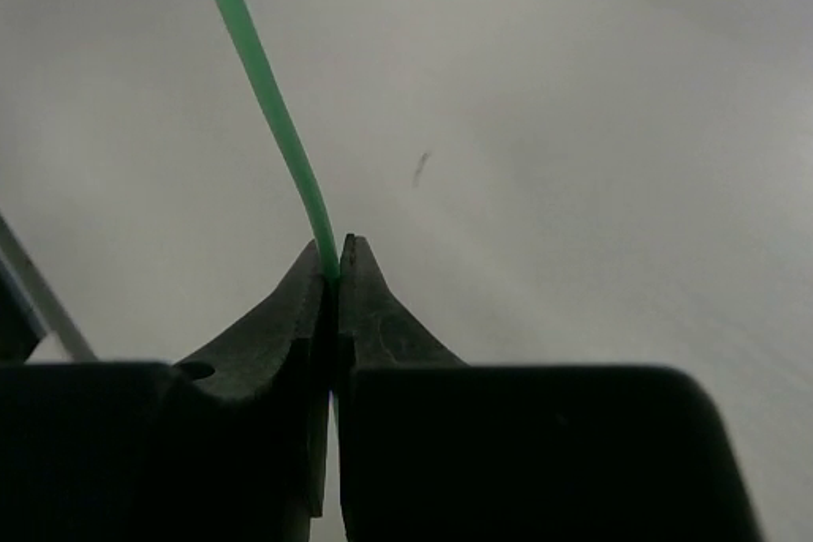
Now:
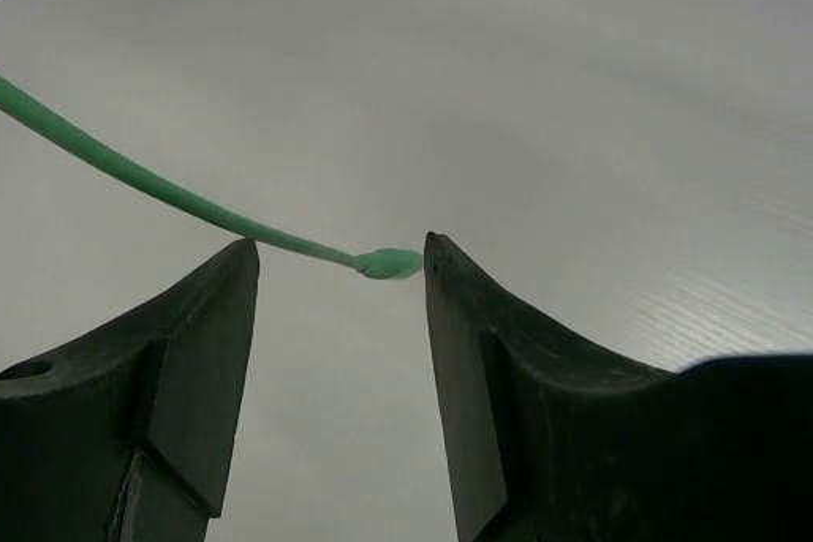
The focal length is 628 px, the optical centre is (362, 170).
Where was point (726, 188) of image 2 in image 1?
out of view
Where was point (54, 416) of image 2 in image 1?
on the gripper
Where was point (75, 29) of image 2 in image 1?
out of view
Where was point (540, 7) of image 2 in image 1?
out of view
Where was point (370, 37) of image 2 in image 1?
out of view
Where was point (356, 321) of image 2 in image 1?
[642, 149]
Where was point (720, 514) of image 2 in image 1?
on the gripper
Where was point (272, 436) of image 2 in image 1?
[501, 306]
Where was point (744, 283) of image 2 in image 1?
out of view
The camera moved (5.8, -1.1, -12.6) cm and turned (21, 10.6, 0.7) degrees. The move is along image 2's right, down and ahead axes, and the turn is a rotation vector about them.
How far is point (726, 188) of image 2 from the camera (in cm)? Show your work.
In image 1: out of view, so can't triangulate
Estimated depth ≈ 30.6 cm
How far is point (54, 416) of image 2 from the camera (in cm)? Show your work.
In image 1: it moves with the camera, so can't triangulate
Estimated depth ≈ 5.4 cm
